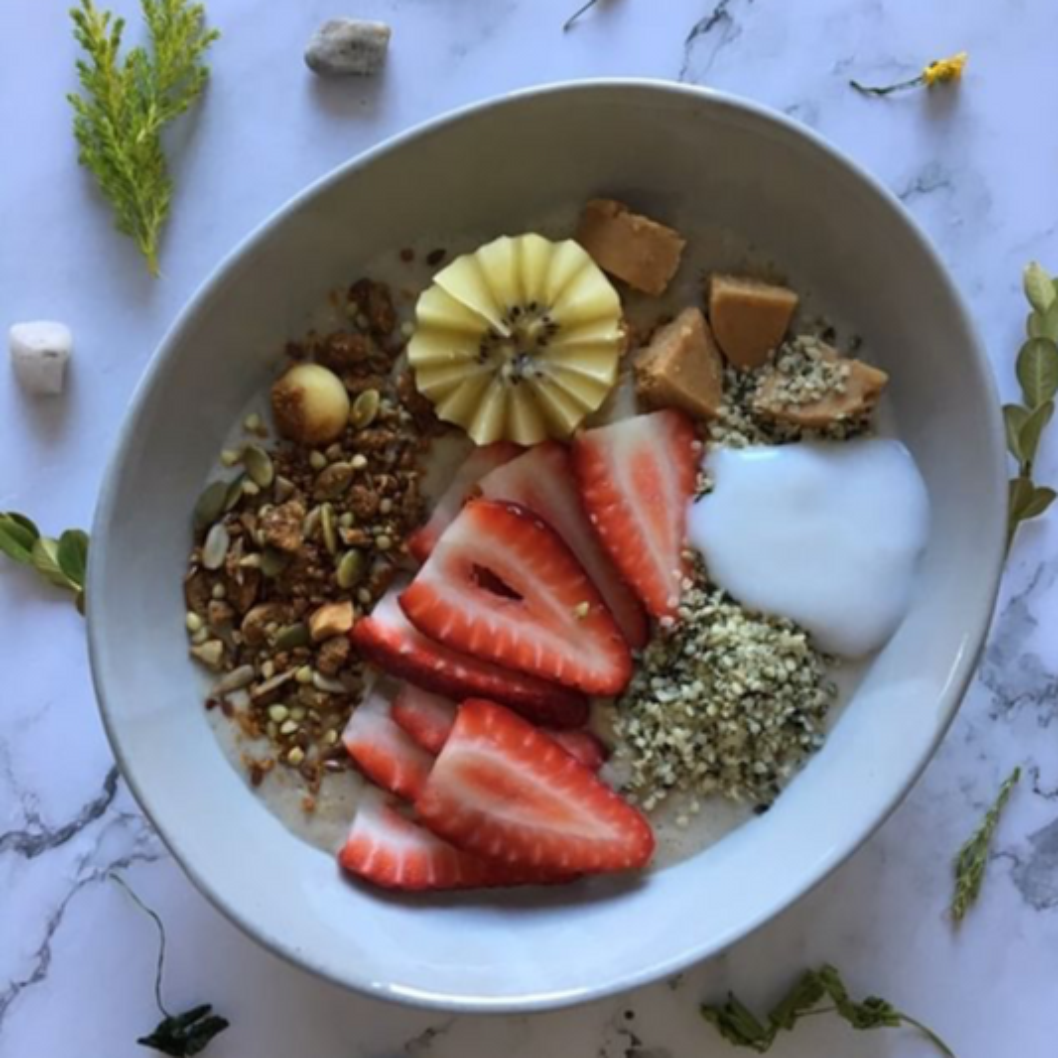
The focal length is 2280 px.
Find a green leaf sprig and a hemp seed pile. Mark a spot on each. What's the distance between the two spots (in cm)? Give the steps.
Green leaf sprig: at (175, 1025), depth ≈ 45.0 cm
Hemp seed pile: at (721, 703), depth ≈ 43.6 cm
Gap in the image plane ≈ 12.5 cm
Depth gap = 45.0 − 43.6 = 1.4 cm
Total distance = √(gap in the image plane² + depth gap²) = √(12.5² + 1.4²) = 12.6 cm
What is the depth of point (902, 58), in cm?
45.4
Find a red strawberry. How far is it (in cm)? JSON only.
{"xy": [527, 800], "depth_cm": 43.4}
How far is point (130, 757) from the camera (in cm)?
42.7
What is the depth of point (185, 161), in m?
0.450
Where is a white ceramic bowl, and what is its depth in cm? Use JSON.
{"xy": [501, 193], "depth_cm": 44.5}
